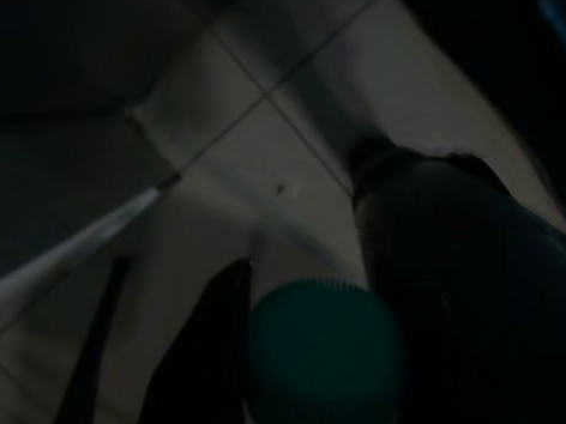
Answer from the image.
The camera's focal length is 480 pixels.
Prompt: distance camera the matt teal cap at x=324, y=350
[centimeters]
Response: 8.0 cm

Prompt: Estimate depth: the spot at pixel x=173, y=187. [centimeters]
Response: 65.4 cm

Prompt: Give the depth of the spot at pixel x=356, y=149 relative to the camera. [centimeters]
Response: 63.2 cm

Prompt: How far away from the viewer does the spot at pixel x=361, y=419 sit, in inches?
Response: 3.0 in

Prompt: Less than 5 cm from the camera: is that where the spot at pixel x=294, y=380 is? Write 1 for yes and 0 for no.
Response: 0

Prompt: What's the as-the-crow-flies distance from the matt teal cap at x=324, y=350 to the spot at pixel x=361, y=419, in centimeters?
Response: 1.2 cm

